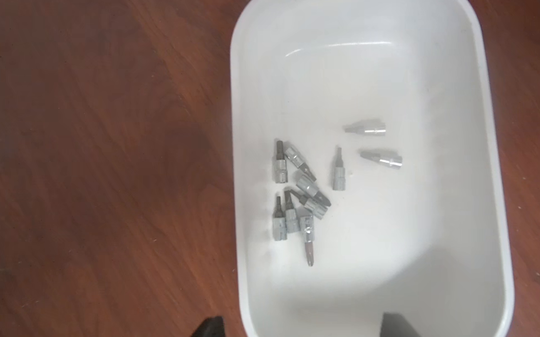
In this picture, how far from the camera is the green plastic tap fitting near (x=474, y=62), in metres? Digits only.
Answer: no green plastic tap fitting visible
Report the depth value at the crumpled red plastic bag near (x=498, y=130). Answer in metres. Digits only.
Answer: no crumpled red plastic bag visible
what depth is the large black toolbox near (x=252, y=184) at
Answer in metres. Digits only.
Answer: not in this picture
